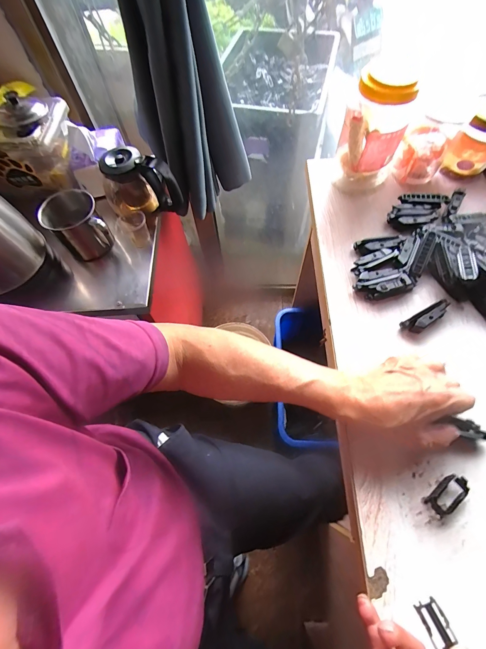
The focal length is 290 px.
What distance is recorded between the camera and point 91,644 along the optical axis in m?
0.20

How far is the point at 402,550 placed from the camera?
31.2cm

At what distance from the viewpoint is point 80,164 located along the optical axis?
618mm

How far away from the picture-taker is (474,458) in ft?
1.13

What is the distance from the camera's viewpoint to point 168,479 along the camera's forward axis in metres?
0.39

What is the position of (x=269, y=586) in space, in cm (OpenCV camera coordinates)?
(8.2, 80.4, 89.5)

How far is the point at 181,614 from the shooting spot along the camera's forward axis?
296 mm

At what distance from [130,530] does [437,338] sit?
0.44m

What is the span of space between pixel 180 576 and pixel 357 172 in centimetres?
63.0

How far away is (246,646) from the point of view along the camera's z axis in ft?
2.69

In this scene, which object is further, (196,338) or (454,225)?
(454,225)

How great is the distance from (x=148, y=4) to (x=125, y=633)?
59.1cm

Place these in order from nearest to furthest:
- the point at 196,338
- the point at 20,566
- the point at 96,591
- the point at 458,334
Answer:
the point at 20,566 → the point at 96,591 → the point at 196,338 → the point at 458,334

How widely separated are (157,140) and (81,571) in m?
0.80

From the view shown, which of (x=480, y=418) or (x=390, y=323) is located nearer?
(x=480, y=418)

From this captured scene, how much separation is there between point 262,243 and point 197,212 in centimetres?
82.6

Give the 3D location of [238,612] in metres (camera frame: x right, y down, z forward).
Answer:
(-0.013, 0.857, 0.870)

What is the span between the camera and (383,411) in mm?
309

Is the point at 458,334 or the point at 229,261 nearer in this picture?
the point at 458,334

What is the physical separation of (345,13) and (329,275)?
1.79 m

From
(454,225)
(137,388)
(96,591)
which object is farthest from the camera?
(454,225)

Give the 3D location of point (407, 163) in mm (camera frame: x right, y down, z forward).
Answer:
(297, -289, 525)

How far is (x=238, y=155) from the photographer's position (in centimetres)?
61.7
